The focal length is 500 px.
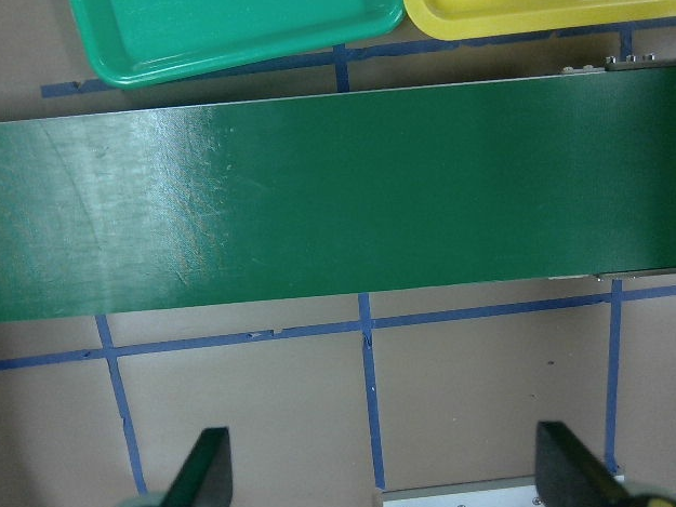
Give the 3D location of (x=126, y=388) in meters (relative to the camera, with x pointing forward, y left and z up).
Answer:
(0.491, 0.206, -0.132)

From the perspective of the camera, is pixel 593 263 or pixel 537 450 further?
pixel 593 263

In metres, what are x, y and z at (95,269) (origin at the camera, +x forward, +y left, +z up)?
(0.383, 0.183, -0.012)

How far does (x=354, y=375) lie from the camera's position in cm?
48.9

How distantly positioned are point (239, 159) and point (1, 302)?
216 mm

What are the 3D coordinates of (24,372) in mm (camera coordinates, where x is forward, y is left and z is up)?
(486, 302, -115)

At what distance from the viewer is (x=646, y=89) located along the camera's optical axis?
0.354 m

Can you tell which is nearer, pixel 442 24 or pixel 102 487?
pixel 442 24

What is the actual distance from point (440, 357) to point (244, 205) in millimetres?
243

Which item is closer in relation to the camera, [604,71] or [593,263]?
[604,71]

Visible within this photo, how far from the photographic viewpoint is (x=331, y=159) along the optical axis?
365 millimetres

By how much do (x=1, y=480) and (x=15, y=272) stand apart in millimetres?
279

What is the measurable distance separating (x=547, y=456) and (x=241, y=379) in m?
0.390

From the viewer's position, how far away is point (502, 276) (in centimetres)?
38.6

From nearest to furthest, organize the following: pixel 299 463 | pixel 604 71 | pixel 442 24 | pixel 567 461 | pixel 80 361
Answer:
pixel 567 461 < pixel 604 71 < pixel 442 24 < pixel 80 361 < pixel 299 463

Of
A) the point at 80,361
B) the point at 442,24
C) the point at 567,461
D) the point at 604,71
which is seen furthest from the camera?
the point at 80,361

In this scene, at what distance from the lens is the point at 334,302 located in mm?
468

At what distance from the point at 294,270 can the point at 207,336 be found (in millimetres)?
145

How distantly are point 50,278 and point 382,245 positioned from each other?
25.3cm

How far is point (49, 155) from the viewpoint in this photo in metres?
0.363

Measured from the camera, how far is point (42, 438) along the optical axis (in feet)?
1.658

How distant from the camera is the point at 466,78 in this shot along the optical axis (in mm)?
418

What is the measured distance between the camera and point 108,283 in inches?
15.17
